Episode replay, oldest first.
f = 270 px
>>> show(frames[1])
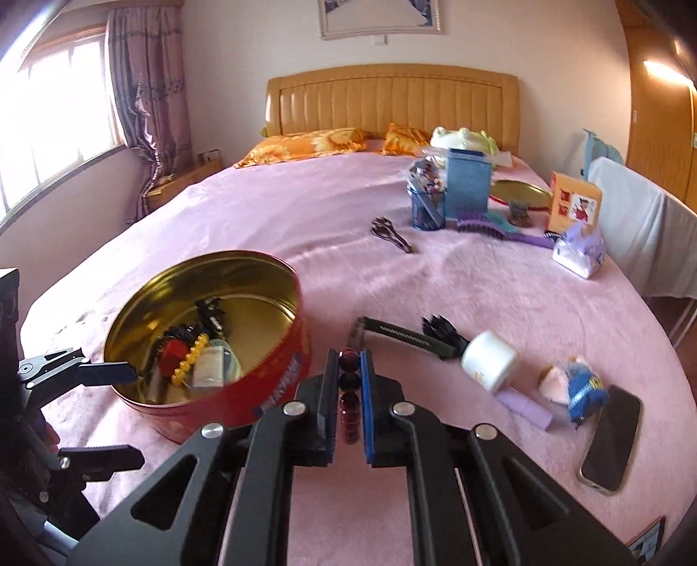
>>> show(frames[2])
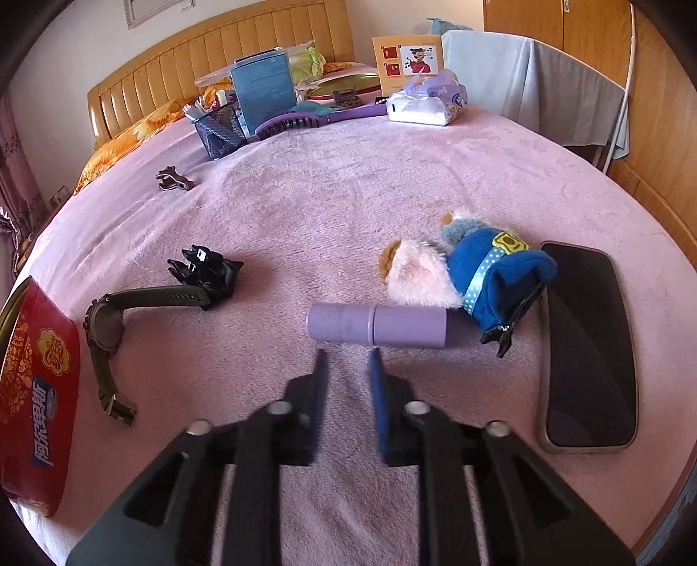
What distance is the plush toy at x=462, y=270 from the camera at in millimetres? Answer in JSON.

{"result_mm": 126}

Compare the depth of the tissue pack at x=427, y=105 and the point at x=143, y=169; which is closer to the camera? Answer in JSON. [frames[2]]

{"result": "tissue pack at x=427, y=105"}

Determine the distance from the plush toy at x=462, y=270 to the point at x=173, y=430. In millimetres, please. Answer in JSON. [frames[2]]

{"result_mm": 189}

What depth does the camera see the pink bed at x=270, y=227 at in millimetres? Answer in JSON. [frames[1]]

{"result_mm": 610}

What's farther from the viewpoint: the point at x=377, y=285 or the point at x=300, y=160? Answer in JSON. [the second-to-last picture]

{"result": "point at x=300, y=160"}

